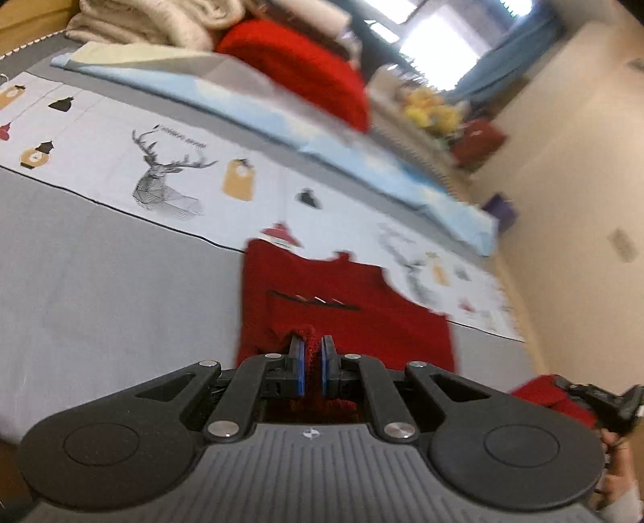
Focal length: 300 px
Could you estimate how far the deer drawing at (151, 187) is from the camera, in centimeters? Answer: The deer drawing at (151, 187) sits about 42.9 cm away.
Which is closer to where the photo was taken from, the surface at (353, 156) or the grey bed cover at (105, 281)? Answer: The grey bed cover at (105, 281), by the look of it.
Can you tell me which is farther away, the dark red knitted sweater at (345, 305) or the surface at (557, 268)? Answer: Farther: the surface at (557, 268)
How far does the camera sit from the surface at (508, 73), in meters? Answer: It's about 1.523 m away.
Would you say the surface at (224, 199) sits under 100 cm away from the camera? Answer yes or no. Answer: yes
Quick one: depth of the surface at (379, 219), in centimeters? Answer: 80.8 cm or so.
